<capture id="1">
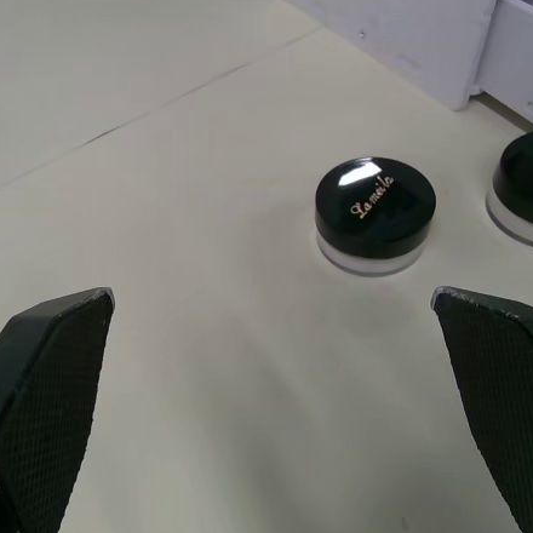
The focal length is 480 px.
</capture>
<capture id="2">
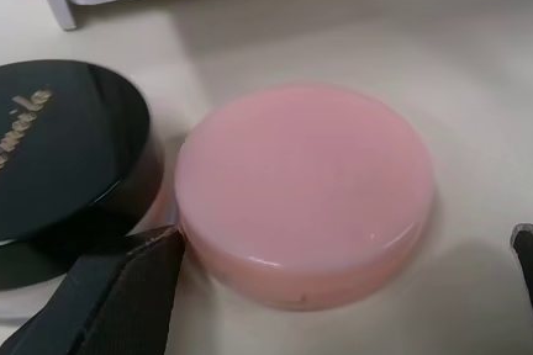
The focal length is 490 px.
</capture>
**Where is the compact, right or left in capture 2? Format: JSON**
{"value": "left"}

